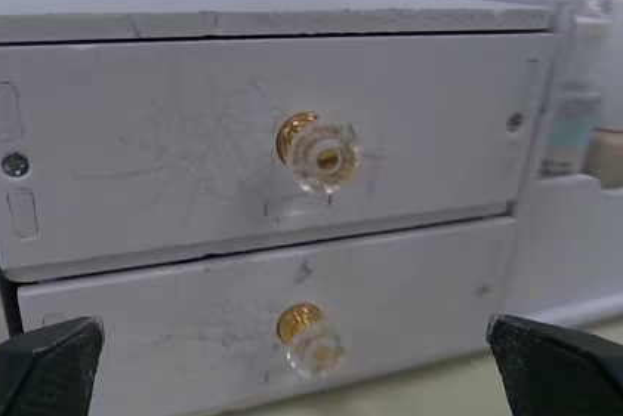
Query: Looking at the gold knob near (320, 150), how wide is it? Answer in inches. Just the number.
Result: 0.8
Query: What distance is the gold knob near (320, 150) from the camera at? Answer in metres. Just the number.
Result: 0.137
